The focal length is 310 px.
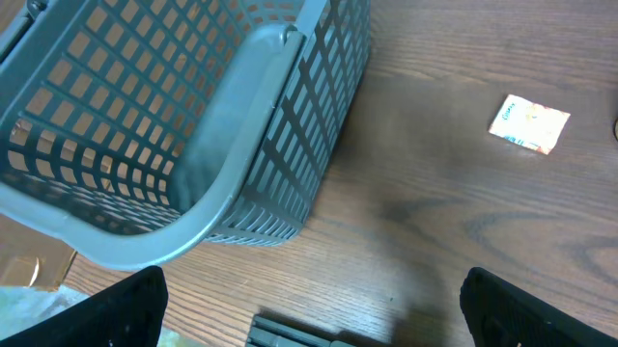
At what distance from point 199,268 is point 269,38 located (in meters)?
0.399

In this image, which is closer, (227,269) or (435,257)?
(435,257)

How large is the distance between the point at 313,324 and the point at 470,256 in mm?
210

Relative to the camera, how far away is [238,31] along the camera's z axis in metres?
0.536

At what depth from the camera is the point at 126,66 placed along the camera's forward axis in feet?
1.206

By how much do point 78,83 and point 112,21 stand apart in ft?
0.258

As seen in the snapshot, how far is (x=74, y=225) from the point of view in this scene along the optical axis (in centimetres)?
18.2

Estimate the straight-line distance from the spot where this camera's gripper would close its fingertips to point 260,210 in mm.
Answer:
162

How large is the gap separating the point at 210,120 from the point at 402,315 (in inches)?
15.89

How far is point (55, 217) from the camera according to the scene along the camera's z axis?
18.7 centimetres

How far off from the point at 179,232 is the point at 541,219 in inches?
15.76

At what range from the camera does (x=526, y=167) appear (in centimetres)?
39.4

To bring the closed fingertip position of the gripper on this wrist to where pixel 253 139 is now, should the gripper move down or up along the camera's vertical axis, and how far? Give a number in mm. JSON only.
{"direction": "up", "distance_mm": 54}

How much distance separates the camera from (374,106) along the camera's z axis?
0.478 m

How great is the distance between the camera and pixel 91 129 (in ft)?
1.132

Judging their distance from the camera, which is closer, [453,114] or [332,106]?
[332,106]

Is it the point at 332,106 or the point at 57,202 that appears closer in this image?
the point at 57,202

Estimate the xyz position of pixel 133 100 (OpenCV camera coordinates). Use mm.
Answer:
(-222, -91, 388)

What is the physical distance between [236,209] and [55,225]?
4.13 inches

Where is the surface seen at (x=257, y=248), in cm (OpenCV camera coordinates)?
(-7.7, 10.6, 44.5)

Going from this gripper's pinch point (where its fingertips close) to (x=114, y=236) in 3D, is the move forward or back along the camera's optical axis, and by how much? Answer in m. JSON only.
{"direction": "forward", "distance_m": 0.077}

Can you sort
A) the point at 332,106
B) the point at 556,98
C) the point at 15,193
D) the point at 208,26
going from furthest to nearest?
the point at 208,26, the point at 556,98, the point at 332,106, the point at 15,193

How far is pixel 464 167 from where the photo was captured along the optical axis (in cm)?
41.3

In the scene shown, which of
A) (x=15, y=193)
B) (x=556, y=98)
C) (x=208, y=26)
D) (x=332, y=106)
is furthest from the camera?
(x=208, y=26)

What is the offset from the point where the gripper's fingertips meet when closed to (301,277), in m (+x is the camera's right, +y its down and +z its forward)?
(-0.012, 0.104, 0.322)

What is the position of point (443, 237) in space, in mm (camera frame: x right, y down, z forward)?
(165, 80, 390)

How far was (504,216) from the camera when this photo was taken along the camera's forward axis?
381 mm
